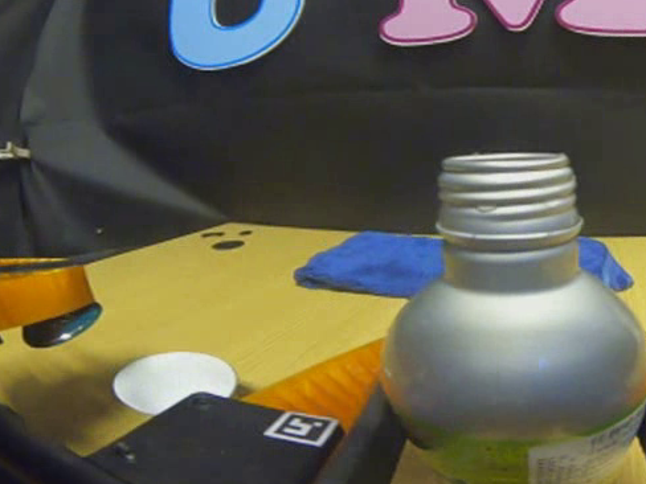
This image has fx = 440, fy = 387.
Comparing the surface at (195,181) with the surface at (281,396), the nearer to the camera is the surface at (281,396).
From the viewpoint of this photo, the surface at (460,369) is 8 cm away.
A string stretched from the surface at (460,369) to the surface at (401,24) would measure 58 cm.
The depth of the surface at (401,24) exceeds that of the surface at (539,303) by 44 cm.
The distance from the camera to the surface at (178,41) is 68 cm.
The surface at (539,303) and the surface at (195,181) are 77 cm apart.
